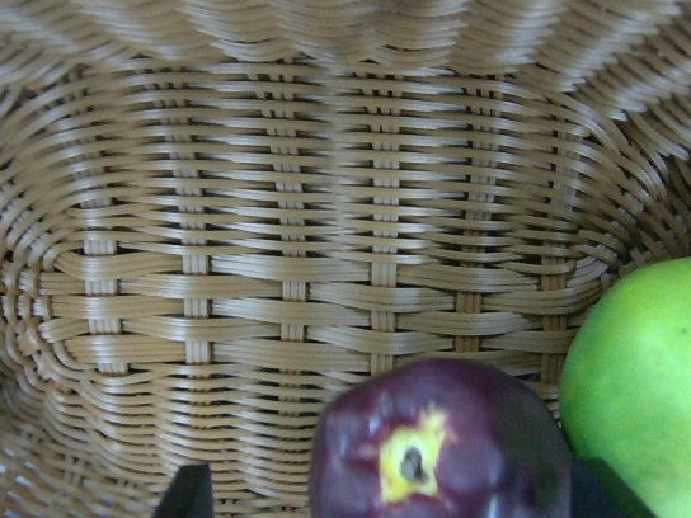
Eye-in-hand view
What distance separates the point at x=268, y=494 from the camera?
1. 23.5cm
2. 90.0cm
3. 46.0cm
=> 1
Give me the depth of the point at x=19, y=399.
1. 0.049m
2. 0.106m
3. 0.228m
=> 3
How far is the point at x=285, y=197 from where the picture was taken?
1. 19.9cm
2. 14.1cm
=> 1
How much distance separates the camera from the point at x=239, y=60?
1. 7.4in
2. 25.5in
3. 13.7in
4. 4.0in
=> 1
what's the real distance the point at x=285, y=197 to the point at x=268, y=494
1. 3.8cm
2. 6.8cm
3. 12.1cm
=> 3
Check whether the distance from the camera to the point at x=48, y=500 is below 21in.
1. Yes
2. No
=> 1
